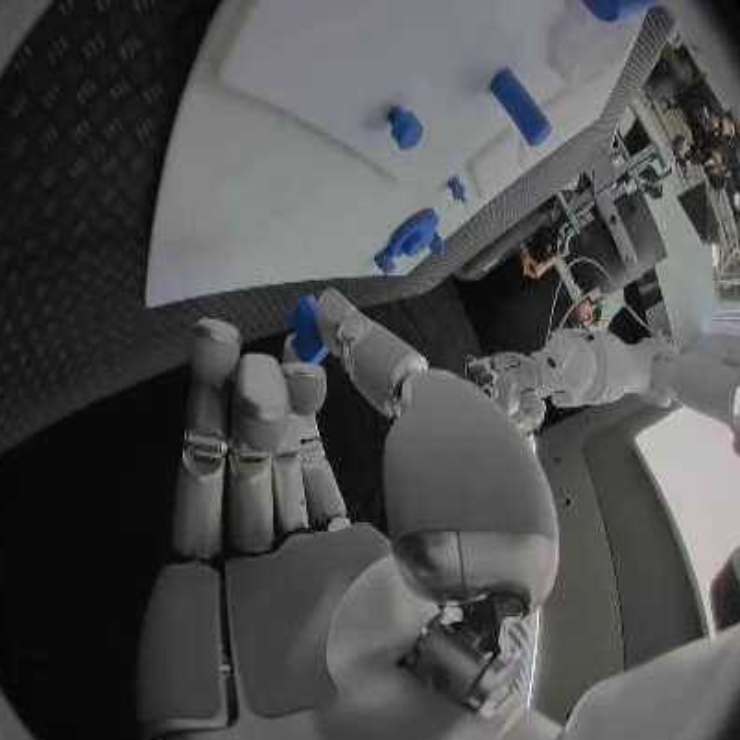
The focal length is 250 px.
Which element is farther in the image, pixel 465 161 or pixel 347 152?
pixel 465 161

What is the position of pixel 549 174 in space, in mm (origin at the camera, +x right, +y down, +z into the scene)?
(345, -299, 353)

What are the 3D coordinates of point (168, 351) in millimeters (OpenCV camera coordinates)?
(-165, -14, 163)

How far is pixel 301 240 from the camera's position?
6.55 inches

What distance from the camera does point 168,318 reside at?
13.5 centimetres

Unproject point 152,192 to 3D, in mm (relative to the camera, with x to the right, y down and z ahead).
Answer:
(-86, -59, 67)

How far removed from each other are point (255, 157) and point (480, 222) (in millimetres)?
440

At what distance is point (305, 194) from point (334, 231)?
2.25 inches

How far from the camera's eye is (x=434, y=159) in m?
0.144

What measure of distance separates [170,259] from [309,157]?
0.082 meters

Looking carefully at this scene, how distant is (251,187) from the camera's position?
99 mm

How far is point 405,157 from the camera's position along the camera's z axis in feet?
0.415

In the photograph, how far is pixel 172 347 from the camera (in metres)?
0.163

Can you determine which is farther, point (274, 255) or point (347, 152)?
point (274, 255)

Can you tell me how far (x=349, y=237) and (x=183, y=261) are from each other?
0.447ft

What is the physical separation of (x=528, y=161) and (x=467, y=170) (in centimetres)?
13.9

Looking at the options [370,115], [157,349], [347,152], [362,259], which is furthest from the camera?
[362,259]

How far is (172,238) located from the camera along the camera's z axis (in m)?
0.088

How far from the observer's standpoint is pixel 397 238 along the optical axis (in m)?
0.248

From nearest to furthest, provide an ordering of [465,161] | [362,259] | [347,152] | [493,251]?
[347,152], [465,161], [362,259], [493,251]

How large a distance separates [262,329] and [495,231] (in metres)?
0.604

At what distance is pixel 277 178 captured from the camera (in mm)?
104

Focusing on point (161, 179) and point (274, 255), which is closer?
point (161, 179)
